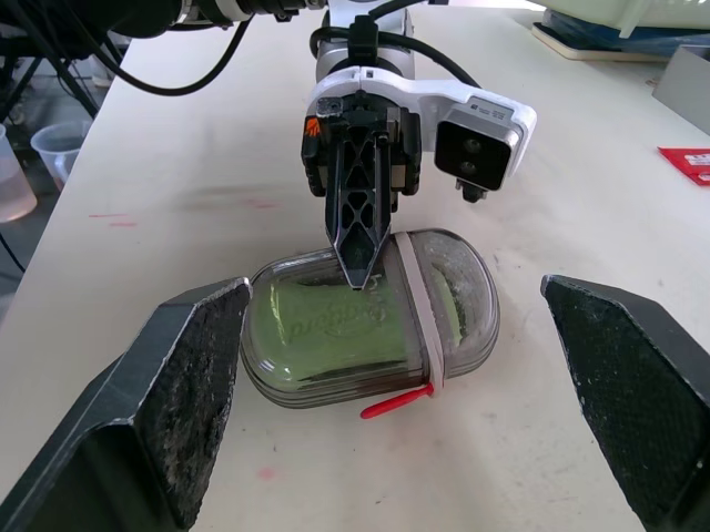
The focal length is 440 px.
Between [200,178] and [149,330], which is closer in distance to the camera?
[149,330]

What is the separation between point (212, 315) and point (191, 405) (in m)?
0.017

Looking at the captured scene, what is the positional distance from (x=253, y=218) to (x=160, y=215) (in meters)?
0.064

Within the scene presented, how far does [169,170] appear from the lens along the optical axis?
337 millimetres

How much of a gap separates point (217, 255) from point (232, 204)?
0.055 metres

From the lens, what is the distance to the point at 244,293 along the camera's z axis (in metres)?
0.101

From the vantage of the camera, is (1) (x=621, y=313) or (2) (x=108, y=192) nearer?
(1) (x=621, y=313)

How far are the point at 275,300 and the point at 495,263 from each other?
148 millimetres

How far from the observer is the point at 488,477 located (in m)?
0.176

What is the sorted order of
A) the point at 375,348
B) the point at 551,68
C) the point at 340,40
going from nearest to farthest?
the point at 375,348, the point at 340,40, the point at 551,68

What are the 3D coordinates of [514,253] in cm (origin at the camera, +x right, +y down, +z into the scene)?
(10.5, -0.8, 28.4)

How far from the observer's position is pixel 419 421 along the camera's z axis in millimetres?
193

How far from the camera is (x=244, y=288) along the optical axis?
0.331 feet

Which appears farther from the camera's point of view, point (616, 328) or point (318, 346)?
point (318, 346)

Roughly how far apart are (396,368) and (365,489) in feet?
0.163

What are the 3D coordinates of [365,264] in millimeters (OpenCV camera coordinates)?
(5, -1, 195)

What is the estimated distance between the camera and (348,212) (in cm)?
20.2

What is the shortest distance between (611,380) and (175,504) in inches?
2.98

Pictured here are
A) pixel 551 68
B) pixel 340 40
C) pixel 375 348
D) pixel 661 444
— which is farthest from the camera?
pixel 551 68

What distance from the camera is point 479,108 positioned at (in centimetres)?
23.0

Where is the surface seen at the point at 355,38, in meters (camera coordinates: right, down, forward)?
(0.000, -0.128, 0.241)

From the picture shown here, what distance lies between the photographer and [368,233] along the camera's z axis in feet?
0.644

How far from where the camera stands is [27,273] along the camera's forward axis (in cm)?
25.0
